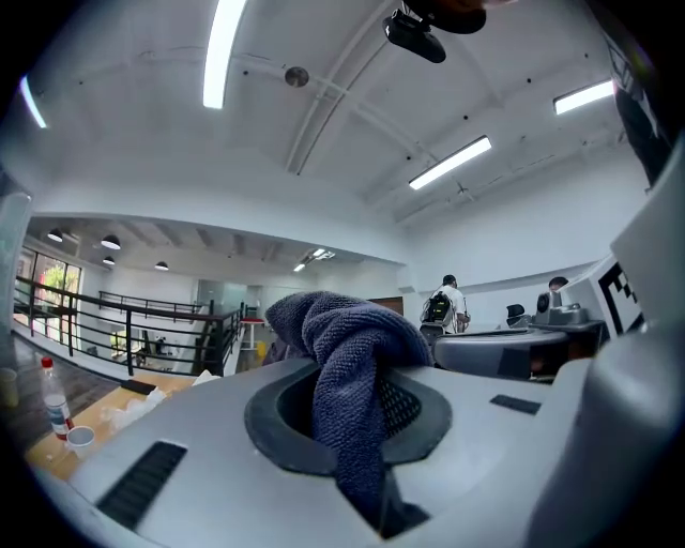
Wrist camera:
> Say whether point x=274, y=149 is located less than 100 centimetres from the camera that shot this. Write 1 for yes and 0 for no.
0
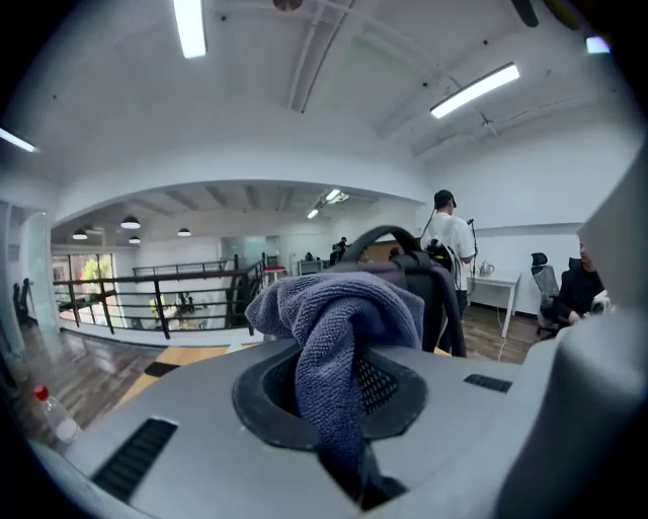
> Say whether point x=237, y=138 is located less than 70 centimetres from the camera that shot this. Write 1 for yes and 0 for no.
0
